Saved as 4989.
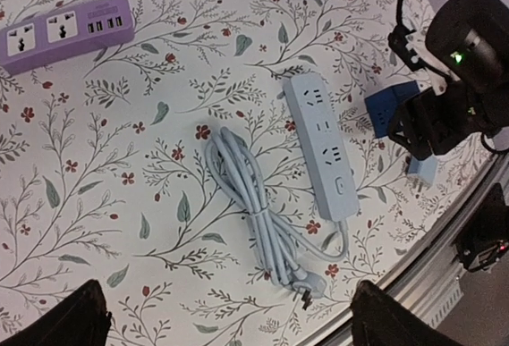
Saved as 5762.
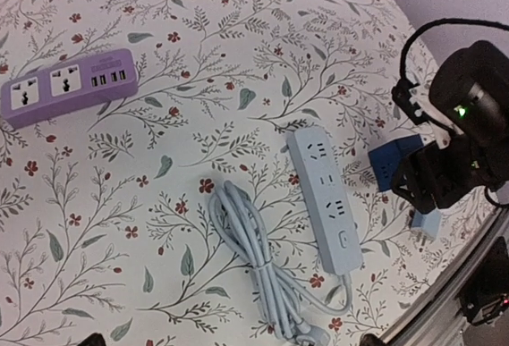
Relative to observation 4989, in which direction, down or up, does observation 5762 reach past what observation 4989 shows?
up
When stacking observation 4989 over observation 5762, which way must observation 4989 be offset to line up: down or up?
down
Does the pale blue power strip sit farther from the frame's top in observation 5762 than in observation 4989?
yes
